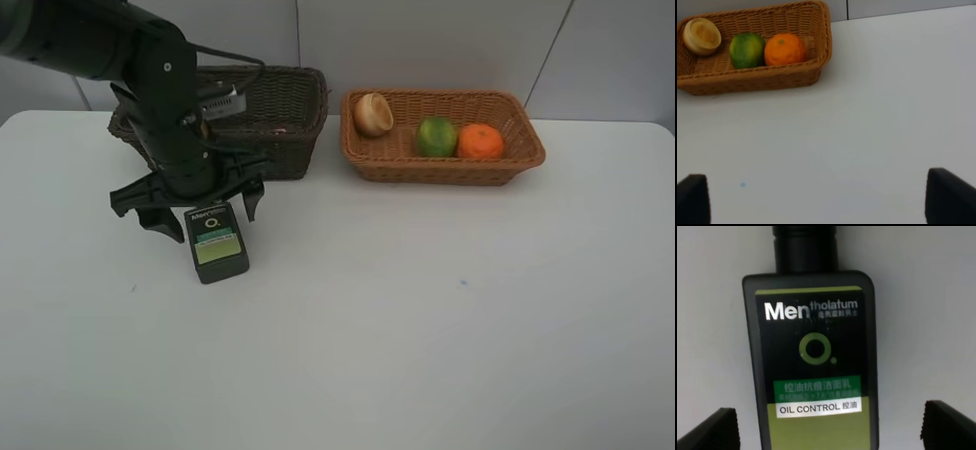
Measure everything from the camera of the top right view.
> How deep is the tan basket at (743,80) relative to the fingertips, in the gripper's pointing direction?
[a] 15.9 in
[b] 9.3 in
[a] 15.9 in
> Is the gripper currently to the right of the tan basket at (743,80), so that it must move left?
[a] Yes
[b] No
[a] Yes
